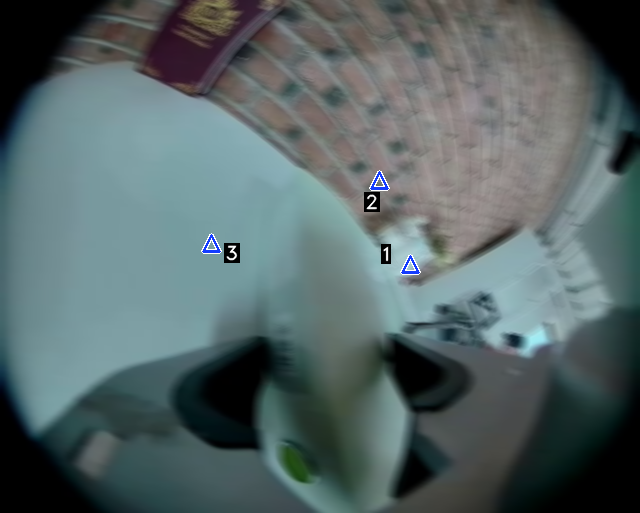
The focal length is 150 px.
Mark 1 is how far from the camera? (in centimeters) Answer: Depth: 60.3cm.
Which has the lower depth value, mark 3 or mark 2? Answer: Mark 3, by the look of it.
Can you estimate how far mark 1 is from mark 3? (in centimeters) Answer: Around 68.2cm.
